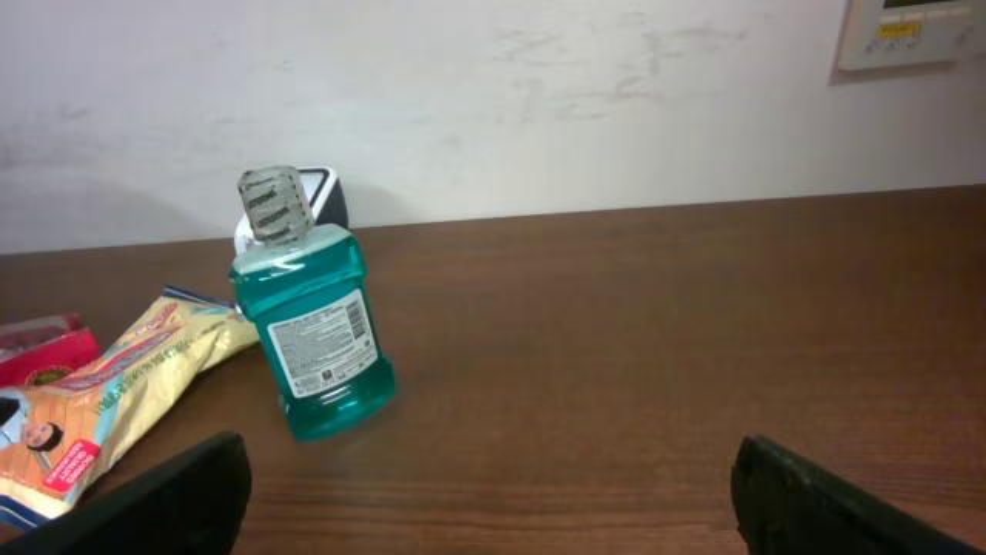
> Pushing the bottle at pixel [299, 275] rightward: does that bring it nearer the image centre? Format: JSON
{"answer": "yes"}
> Swinging the camera to the left, is the bottle at pixel [299, 275] lost from view earlier or later than the middle of the current shot? Format: JSON
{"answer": "later"}
